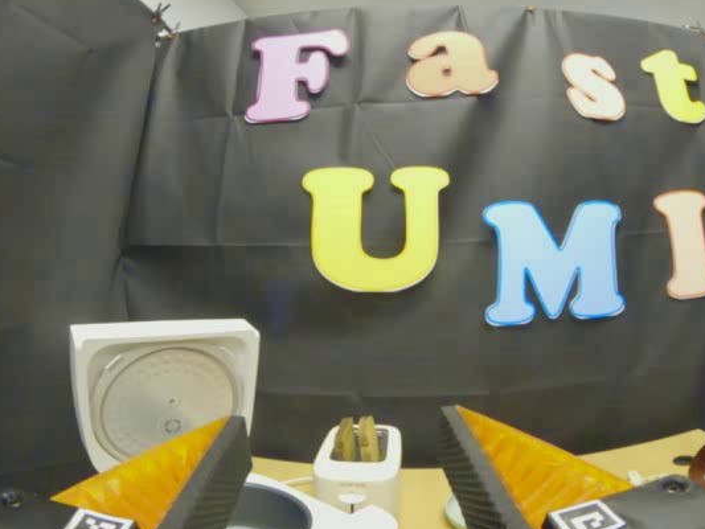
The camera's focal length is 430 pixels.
Camera-wise, point x=46, y=102 or point x=93, y=366, which is closer? point x=93, y=366
From where the camera sits, does point x=450, y=13 lie nearer than point x=81, y=150? no
Is point x=599, y=29 less than 450 mm out from the lens? no
Point x=217, y=307 is how far from the camera in millimetres? No need to be exact. 1090 mm
In this picture, how far from the camera is point x=143, y=140 in millimetres? No need to be exact. 1238 mm
Can you measure point x=46, y=102 to point x=450, y=13 in millimetres? No need to be exact. 1266 mm
need distance point x=599, y=29 to point x=143, y=140
I need it in millimetres. No need to be exact. 1635 mm
